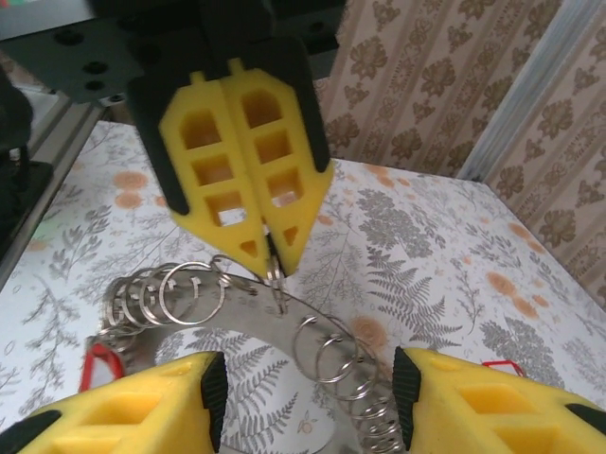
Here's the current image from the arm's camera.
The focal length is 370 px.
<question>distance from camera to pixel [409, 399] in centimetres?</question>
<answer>8.2 cm</answer>
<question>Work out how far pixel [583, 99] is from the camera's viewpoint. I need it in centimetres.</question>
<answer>61.5 cm</answer>
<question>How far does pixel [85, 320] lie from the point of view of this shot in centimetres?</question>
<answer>29.8 cm</answer>
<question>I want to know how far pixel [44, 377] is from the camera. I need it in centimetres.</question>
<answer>25.8 cm</answer>
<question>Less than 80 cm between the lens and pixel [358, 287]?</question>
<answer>yep</answer>
